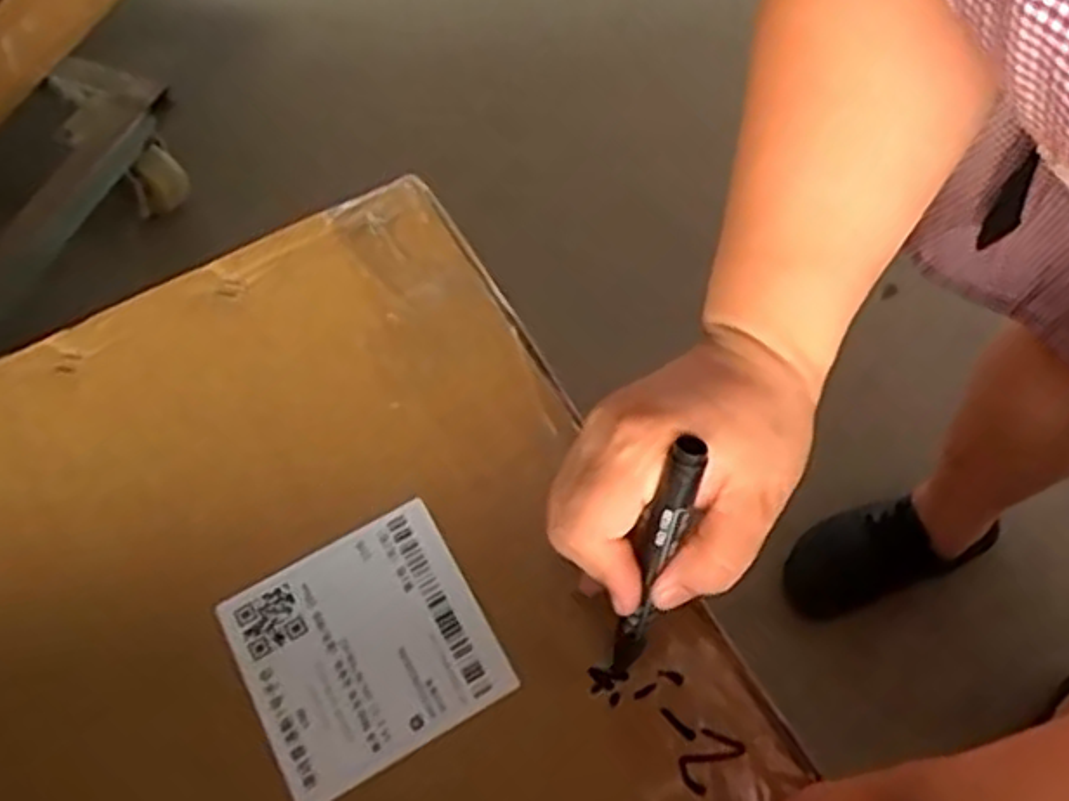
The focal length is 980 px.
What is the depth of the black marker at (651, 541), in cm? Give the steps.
Opposite edges: (694, 436), (610, 676)
True size across the line of sight ≈ 9.9 cm
Apparent size = √((694 - 610)² + (676 - 436)²) = 254 px
Depth = focal length · true size / apparent size = 980 · 9.9 / 254 = 38.2 cm
